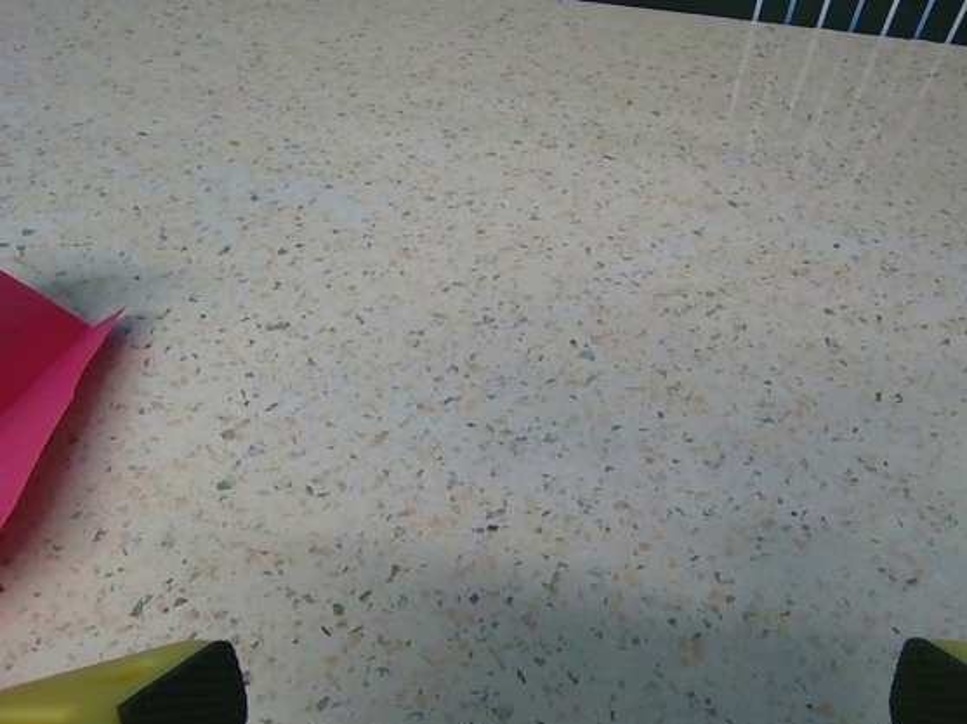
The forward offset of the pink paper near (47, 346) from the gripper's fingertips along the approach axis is 0.121 metres.
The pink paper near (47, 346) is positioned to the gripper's left.
